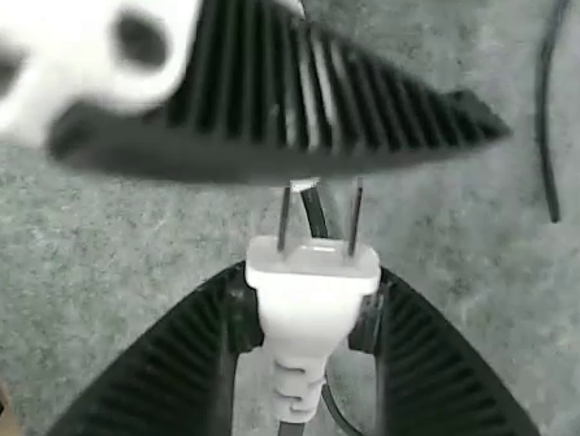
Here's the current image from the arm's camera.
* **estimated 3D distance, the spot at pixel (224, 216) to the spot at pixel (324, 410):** 0.09 metres
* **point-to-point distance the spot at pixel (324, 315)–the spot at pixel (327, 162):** 0.05 metres
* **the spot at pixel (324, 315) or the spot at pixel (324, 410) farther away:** the spot at pixel (324, 410)
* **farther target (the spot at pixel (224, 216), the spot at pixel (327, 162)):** the spot at pixel (224, 216)
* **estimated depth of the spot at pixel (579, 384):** 0.24 metres
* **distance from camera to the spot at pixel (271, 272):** 0.11 metres
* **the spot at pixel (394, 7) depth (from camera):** 0.18 metres
